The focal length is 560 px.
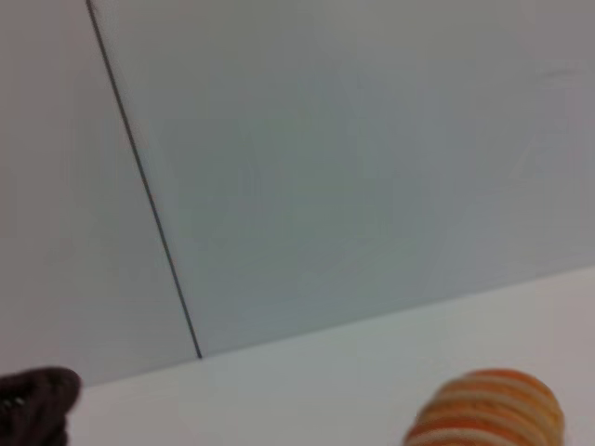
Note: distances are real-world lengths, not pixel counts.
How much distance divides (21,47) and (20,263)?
200 millimetres

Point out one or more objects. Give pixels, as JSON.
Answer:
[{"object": "bread", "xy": [487, 413]}, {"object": "basket", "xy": [37, 405]}]

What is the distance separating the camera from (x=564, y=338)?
17.96 inches

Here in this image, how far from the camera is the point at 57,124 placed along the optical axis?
0.511 m

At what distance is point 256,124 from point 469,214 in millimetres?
219

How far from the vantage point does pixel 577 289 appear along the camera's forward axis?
53.0cm

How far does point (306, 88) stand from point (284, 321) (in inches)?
9.07

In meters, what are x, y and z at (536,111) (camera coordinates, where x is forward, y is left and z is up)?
(0.515, -0.211, 0.102)

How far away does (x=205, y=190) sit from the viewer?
0.529 m

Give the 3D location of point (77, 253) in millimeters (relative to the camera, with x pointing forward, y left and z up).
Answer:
(545, 217, -28)

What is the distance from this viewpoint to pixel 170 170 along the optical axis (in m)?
0.523

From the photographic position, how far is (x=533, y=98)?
51.2 cm

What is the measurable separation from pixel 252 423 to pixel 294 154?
0.236 m

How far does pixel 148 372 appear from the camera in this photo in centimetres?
58.1

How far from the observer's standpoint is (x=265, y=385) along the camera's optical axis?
0.502 metres
